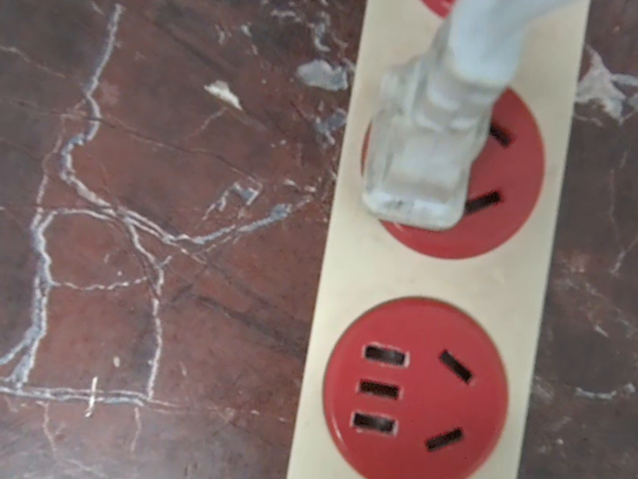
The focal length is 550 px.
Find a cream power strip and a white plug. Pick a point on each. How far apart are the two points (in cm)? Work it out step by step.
Cream power strip: pixel (410, 417), depth: about 11.0 cm
White plug: pixel (443, 90), depth: about 7.9 cm
Difference across the image: about 4.9 cm
Depth difference = 11.0 - 7.9 = 3.1 cm
Total distance = sqrt(difference across the image^2 + depth difference^2) = sqrt(4.9^2 + 3.1^2) = 5.8 cm
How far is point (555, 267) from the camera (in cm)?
14.4
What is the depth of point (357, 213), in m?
0.11
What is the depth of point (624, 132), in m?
0.14
